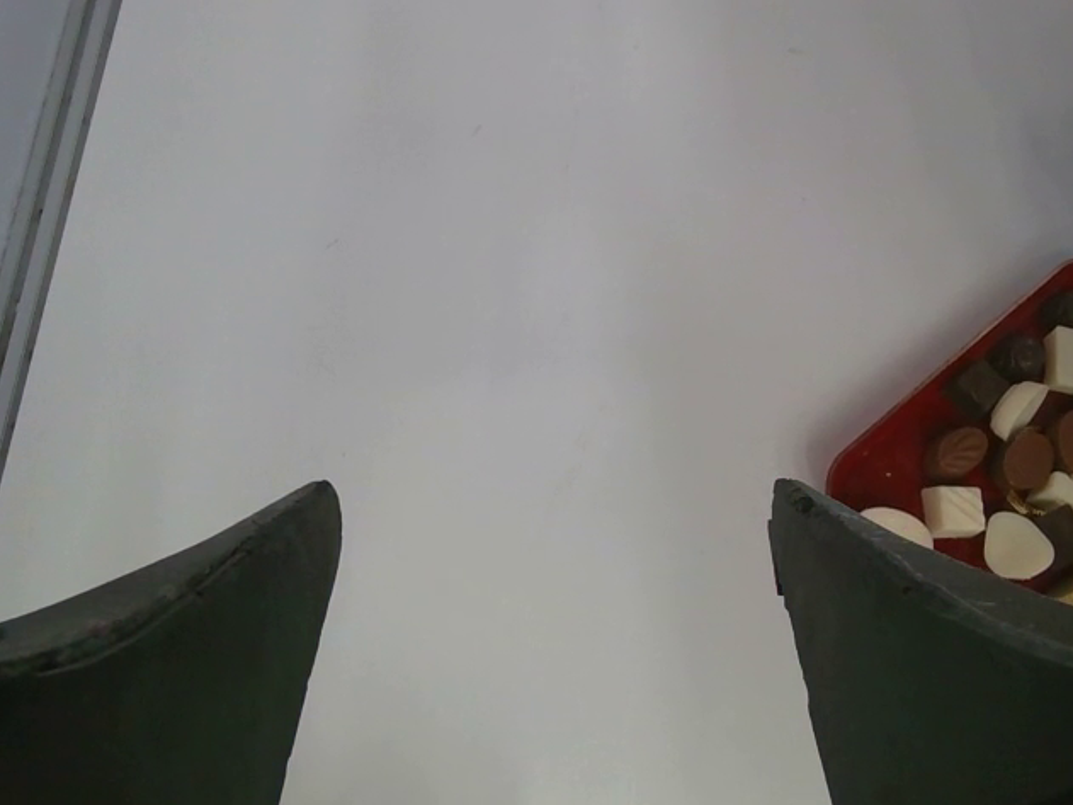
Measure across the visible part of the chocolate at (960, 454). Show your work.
Real size: about 3.1 cm
Edges: (925, 454), (985, 454)
Apparent size = 985 - 925 = 60 px
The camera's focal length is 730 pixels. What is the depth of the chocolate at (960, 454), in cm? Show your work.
Depth = focal length * real size / apparent size = 730 * 3.1 / 60 = 37.7 cm
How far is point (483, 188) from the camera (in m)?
0.45
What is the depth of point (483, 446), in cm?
40.2
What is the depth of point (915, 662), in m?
0.09
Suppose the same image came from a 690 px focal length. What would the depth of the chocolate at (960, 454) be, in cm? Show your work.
Depth = focal length * real size / apparent size = 690 * 3.1 / 60 = 35.6 cm
